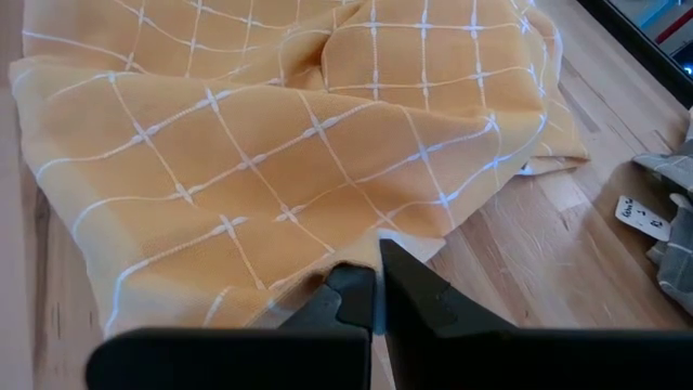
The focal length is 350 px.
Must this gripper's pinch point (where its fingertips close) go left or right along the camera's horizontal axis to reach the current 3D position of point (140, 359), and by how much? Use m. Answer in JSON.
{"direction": "left", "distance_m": 0.031}

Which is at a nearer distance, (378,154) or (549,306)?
(378,154)

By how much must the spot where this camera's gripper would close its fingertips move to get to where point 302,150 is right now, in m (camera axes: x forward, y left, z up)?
(0.058, 0.030, 0.040)

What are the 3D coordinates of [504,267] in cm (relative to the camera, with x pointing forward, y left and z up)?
(22.2, -10.1, -4.5)

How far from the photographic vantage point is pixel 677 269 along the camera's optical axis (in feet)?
0.80

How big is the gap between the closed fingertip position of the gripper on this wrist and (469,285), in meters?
0.12

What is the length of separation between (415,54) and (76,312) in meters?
0.21

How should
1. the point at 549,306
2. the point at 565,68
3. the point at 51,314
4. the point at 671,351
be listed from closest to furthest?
the point at 671,351, the point at 51,314, the point at 549,306, the point at 565,68

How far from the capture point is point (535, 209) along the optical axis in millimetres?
257

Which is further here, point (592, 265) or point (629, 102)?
point (629, 102)

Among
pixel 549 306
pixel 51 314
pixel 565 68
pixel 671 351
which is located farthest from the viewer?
pixel 565 68

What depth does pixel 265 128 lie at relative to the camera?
0.543 feet

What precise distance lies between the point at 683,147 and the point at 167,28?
403 mm

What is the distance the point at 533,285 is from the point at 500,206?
0.186 ft

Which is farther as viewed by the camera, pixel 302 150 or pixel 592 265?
pixel 592 265

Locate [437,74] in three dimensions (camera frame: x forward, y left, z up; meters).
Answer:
(0.200, -0.053, 0.069)

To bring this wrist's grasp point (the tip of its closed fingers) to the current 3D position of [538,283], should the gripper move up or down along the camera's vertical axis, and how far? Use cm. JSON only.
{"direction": "down", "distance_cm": 3.7}

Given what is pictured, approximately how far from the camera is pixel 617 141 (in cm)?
33.7

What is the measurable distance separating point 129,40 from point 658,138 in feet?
1.58

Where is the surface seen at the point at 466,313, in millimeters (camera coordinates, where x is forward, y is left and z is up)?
(61, -21, -20)

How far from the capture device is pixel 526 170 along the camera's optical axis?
272mm

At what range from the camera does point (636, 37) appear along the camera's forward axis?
457 mm

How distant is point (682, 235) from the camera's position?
0.822 ft

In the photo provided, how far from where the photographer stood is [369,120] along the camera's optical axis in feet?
0.54

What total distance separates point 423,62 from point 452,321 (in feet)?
0.57

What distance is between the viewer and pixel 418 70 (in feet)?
0.66

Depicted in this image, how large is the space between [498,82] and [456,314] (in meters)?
0.17
